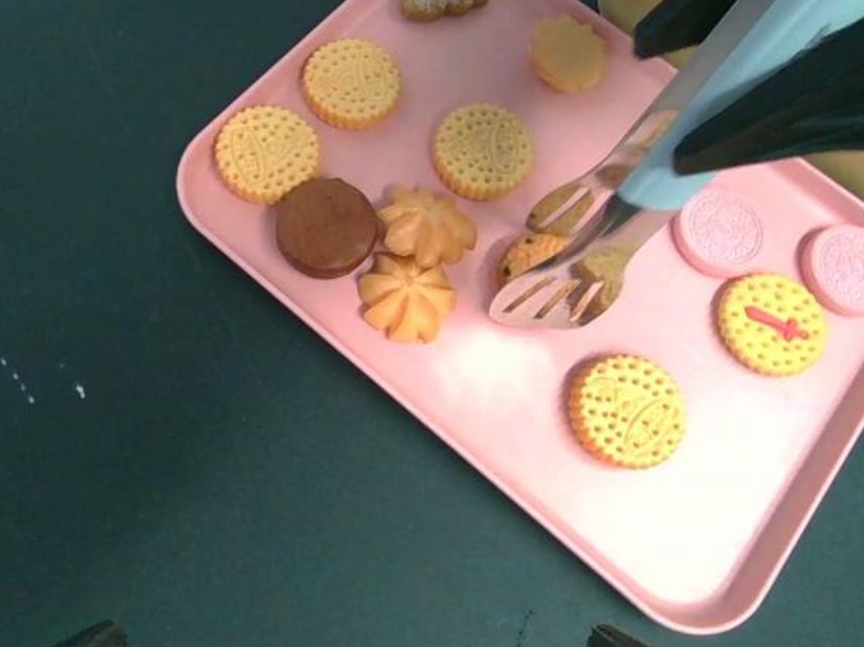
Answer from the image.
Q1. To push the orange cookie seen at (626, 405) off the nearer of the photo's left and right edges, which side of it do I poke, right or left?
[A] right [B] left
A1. B

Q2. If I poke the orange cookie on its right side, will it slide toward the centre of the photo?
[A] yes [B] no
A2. A

